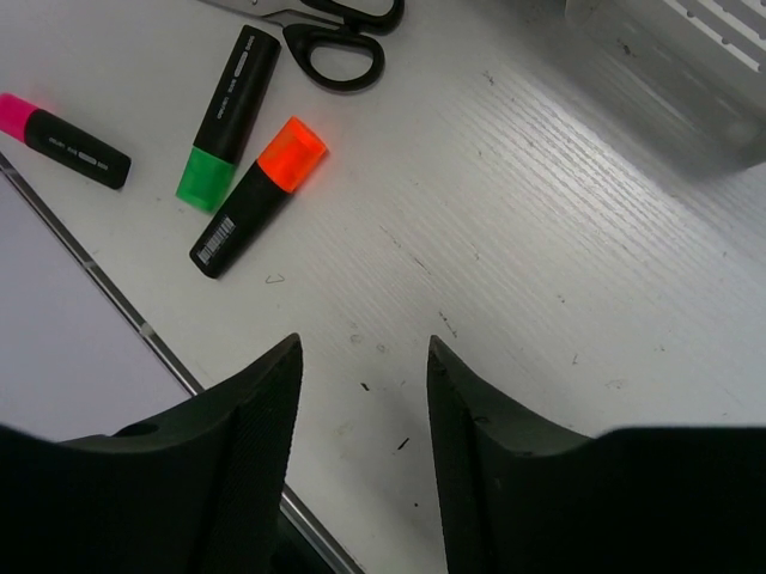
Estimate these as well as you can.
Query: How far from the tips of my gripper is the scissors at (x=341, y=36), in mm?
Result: 180
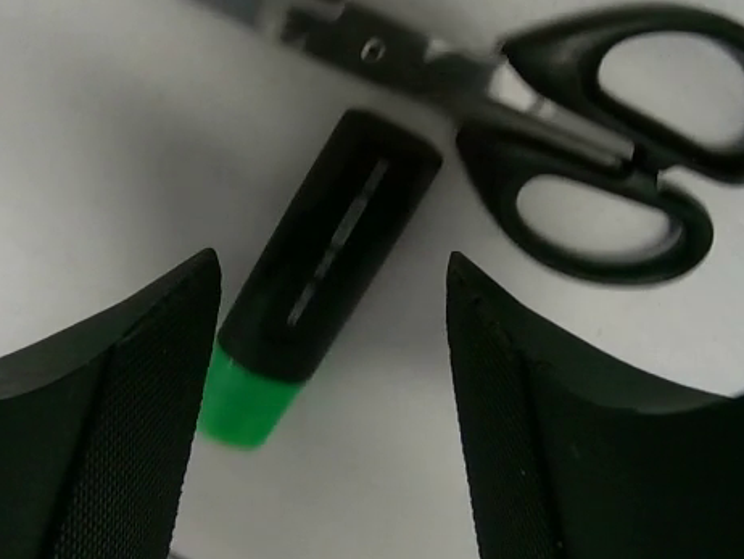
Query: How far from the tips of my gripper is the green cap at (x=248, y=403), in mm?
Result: 49
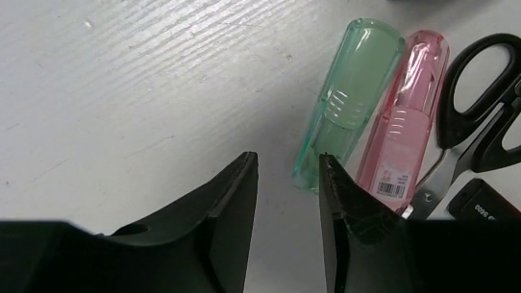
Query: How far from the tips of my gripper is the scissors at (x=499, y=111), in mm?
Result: 111
